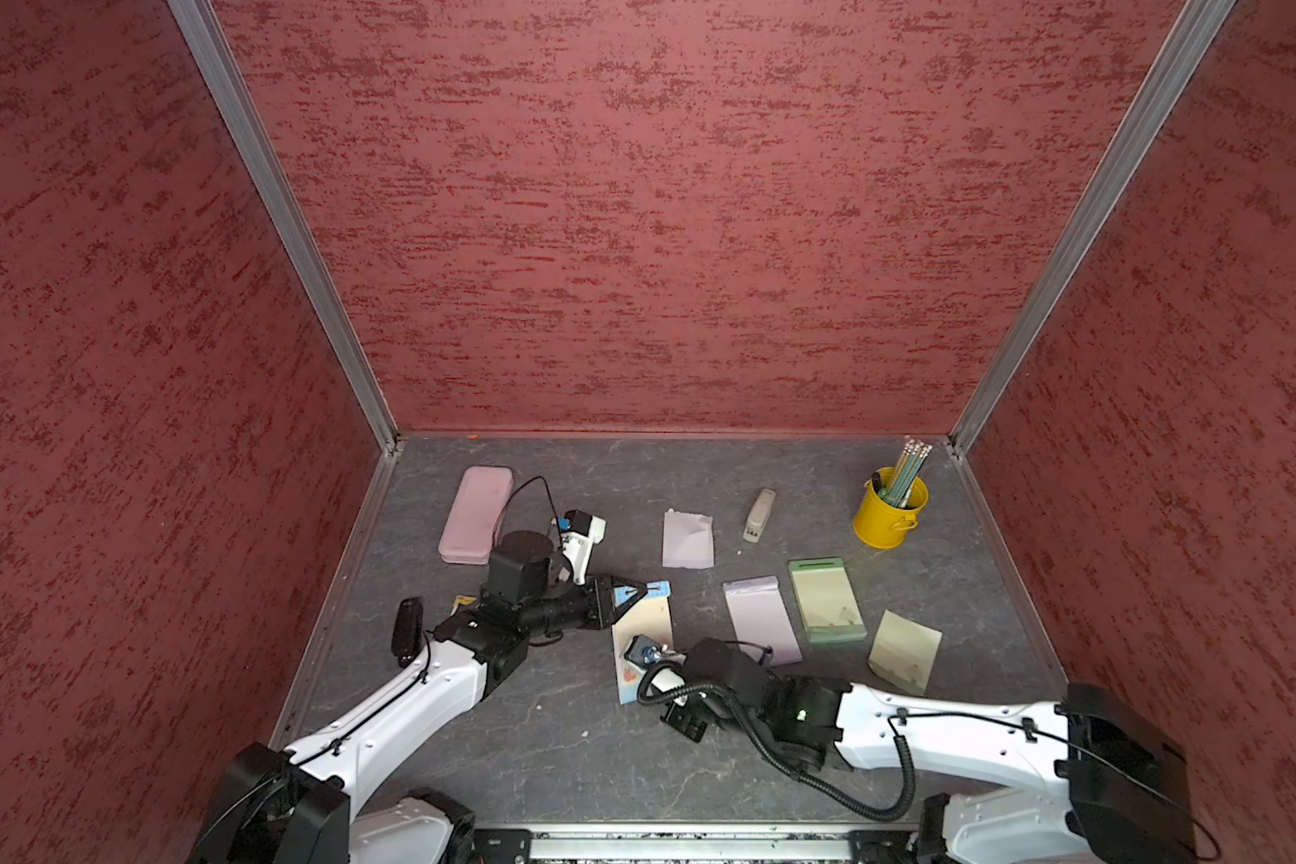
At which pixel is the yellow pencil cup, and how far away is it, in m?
(880, 524), 1.018 m
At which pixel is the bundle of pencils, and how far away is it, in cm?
(912, 454), 97.9 cm
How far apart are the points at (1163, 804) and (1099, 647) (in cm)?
56.0
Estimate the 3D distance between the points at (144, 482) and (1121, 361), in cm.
126.0
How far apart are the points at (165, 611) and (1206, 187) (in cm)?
134.2
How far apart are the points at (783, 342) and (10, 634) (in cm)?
105.7
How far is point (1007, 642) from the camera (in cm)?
95.7
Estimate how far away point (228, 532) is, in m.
0.801
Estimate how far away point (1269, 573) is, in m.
0.652
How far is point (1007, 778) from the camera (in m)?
0.475
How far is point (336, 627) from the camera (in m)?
0.988
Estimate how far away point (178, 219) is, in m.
0.714
